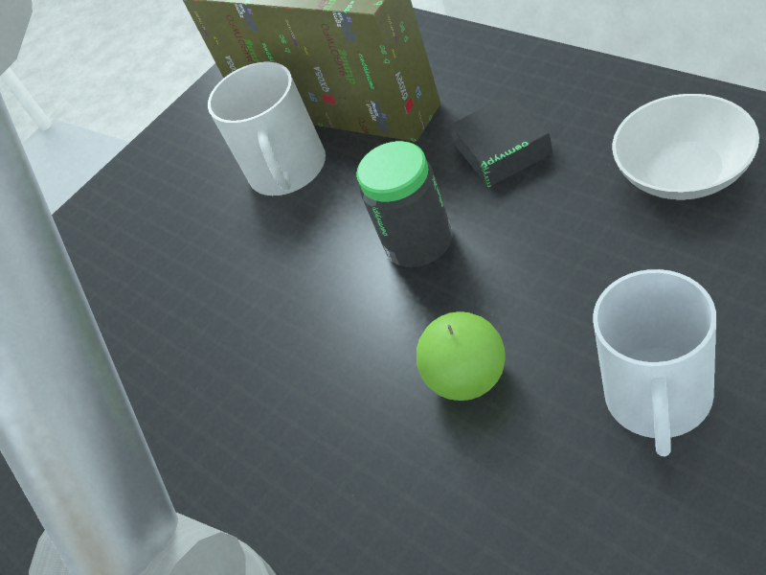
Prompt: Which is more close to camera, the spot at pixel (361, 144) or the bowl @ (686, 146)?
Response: the bowl @ (686, 146)

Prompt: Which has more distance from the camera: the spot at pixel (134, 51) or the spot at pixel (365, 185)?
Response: the spot at pixel (134, 51)

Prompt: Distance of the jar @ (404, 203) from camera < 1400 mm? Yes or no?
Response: yes

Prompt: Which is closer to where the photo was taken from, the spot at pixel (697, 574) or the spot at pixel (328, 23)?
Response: the spot at pixel (697, 574)

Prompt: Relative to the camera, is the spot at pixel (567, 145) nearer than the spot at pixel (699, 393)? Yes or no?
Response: no

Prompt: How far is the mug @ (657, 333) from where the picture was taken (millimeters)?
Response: about 674 mm

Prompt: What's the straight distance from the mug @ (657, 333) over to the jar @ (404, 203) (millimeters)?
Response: about 234 mm

